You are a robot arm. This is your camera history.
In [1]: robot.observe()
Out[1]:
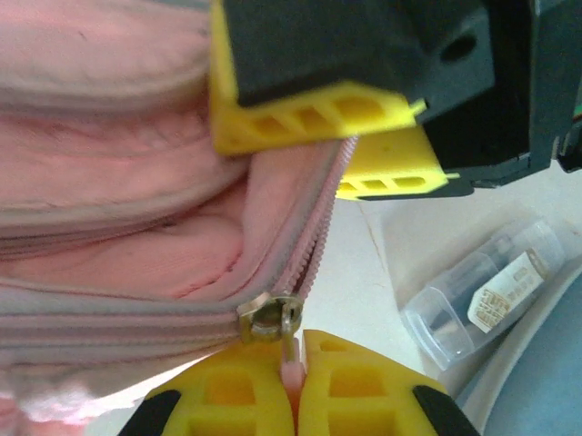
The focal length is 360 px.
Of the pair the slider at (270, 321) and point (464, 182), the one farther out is point (464, 182).
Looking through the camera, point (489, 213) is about 25.4 centimetres away.
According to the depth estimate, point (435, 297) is 21.3 centimetres from the camera.
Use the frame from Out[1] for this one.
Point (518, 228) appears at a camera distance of 24.8 centimetres.
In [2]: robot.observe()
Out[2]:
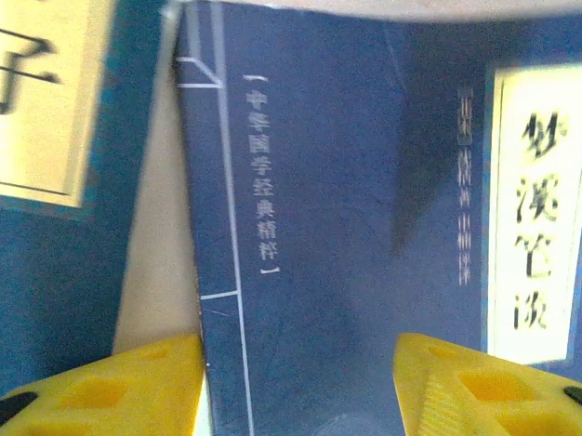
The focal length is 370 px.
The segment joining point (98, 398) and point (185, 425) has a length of 2.1 centimetres.
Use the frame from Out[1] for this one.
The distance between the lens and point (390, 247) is 22.3 centimetres.
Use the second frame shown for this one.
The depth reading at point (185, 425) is 8.2 centimetres.
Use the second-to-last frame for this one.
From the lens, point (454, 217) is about 24.4 centimetres away.
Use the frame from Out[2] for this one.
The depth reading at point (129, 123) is 7.9 centimetres.
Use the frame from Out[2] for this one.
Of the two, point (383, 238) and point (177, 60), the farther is point (383, 238).
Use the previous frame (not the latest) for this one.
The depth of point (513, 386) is 18.9 centimetres.
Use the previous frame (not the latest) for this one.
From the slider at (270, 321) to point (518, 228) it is 23.6 centimetres.
